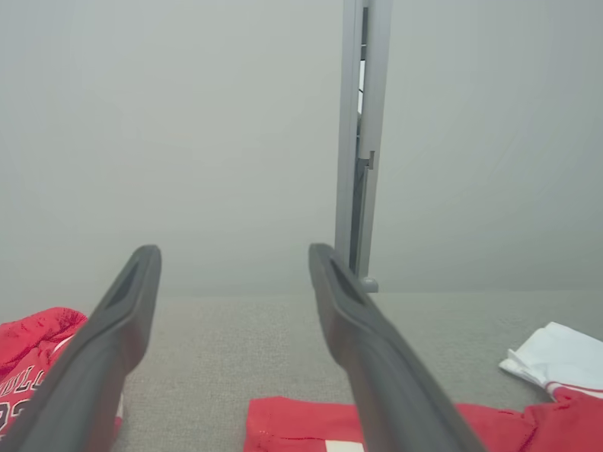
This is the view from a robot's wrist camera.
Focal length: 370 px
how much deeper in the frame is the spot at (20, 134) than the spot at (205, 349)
9.5 in
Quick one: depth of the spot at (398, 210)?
30.0 in
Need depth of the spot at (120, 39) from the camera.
23.0 in
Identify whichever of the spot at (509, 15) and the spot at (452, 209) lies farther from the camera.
The spot at (452, 209)
